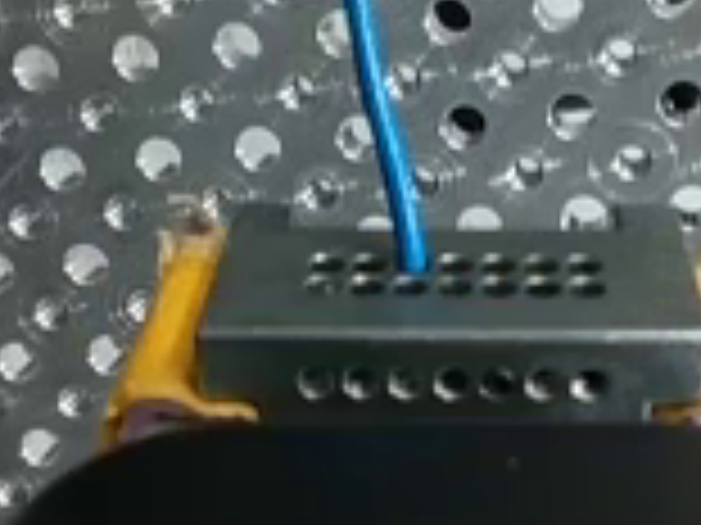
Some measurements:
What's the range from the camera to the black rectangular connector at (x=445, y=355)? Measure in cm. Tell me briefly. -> Looks like 11.1 cm.
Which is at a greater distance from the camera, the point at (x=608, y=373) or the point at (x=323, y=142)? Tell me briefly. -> The point at (x=323, y=142), I'd say.
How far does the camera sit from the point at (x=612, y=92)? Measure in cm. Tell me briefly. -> About 24.3 cm from the camera.
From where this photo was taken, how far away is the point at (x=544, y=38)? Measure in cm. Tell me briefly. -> 24.2 cm.
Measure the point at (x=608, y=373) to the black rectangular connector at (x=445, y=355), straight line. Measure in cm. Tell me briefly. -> Looks like 1.4 cm.
